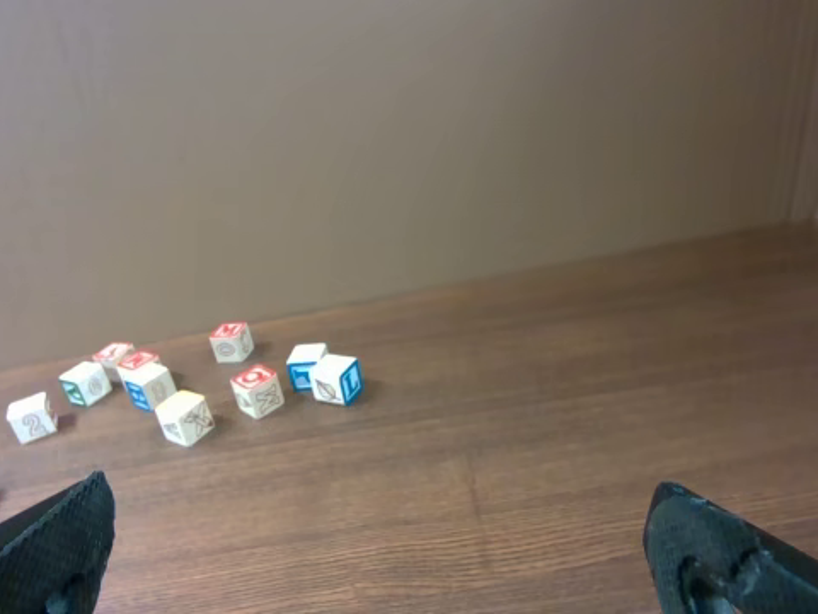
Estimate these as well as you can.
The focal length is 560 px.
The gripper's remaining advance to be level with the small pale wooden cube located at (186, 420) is 28.6 centimeters.
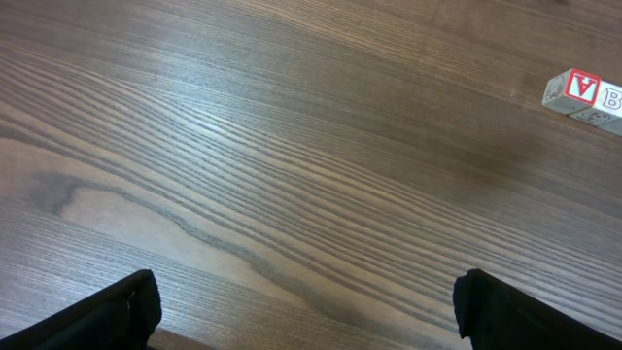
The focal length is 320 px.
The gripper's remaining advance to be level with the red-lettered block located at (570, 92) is 23.3 centimeters.
